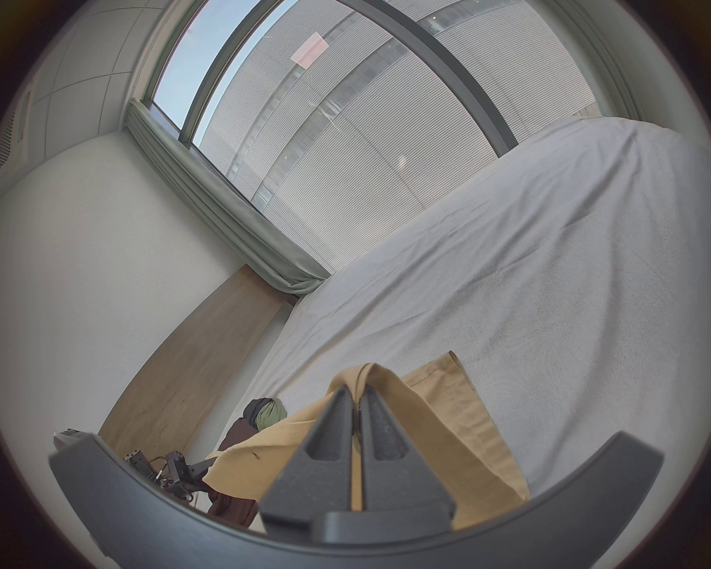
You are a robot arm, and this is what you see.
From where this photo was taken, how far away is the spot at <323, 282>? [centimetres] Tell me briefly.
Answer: Close to 128.3 cm.
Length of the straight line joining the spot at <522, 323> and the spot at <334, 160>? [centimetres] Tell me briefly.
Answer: They're about 112.3 cm apart.
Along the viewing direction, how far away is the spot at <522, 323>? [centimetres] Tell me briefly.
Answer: 20.7 cm from the camera.
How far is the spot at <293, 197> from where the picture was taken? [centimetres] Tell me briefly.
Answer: Estimated at 114.1 cm.
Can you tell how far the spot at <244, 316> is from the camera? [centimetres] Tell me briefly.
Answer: 107.3 cm.
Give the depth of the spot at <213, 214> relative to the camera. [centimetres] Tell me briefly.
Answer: About 107.0 cm from the camera.
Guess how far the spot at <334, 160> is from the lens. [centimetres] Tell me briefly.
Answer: The camera is 96.9 cm from the spot at <334, 160>.
